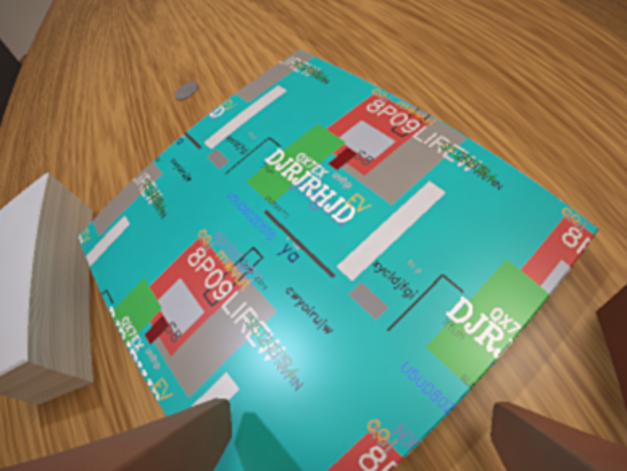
Q1. i need the depth for the point at [189, 244]
A1. 17.3 centimetres.

Q2. Quick one: depth of the coin at [186, 91]?
A2. 29.5 centimetres.

Q3. Tell me how far it is between the coin at [186, 91] and the box at [324, 283].
A3. 22.9 centimetres.

Q4. What is the distance between the camera and the box at [324, 283]?
A4. 14.5 centimetres.

Q5. I'd like to know the distance between the point at [266, 29] and the point at [134, 144].
A5. 14.8 centimetres.

Q6. i need the depth for the point at [597, 210]
A6. 16.0 centimetres.

Q7. What is the depth value of the point at [134, 144]?
A7. 28.3 centimetres.

